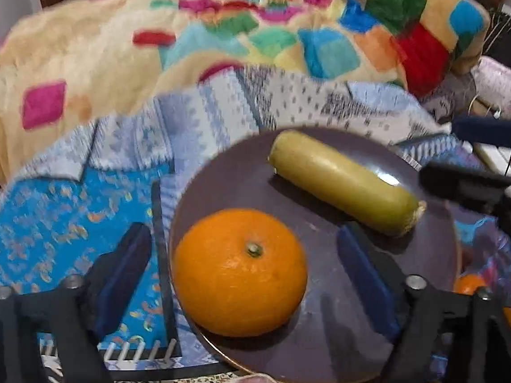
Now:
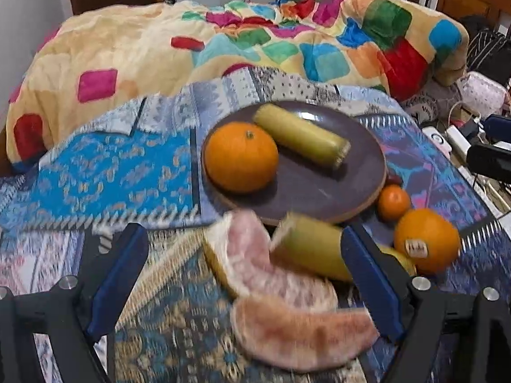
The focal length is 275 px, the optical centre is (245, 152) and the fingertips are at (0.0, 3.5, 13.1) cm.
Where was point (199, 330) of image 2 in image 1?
out of view
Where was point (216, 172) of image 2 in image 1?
[200, 314]
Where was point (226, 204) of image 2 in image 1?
[220, 355]
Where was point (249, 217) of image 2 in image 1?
out of view
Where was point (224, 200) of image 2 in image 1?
[215, 348]
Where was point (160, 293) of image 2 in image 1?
out of view
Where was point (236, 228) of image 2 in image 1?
out of view
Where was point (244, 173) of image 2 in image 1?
[249, 313]
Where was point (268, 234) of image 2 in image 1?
out of view
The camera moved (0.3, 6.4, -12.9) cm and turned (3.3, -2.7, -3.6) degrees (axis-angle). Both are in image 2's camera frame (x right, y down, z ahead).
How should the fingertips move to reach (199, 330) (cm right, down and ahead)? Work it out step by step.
Match in image 1: out of view, so can't triangulate
Depth by eye ≈ 16.8 cm
Right of the camera ≈ -3.4 cm
Down from the camera ≈ 12.9 cm
Offset = (right, down, depth) − fingertips = (-3.4, 12.9, 16.8) − (0.0, 3.5, 13.1) = (-3.4, 9.4, 3.7) cm
Between the fingers? no
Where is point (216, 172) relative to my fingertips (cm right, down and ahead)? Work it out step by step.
Match in image 1: (200, 314)
Lens distortion: too large to triangulate
Depth by eye ≈ 23.4 cm
Right of the camera = (x − centre x) × depth ÷ focal length = (216 − 245) × 23.4 ÷ 275 = -2.5 cm
Down from the camera = (y − centre y) × depth ÷ focal length = (172 − 152) × 23.4 ÷ 275 = 1.7 cm
Offset = (right, down, depth) − fingertips = (-2.5, 1.7, 23.4) − (0.0, 3.5, 13.1) = (-2.5, -1.8, 10.3) cm
Between the fingers? no
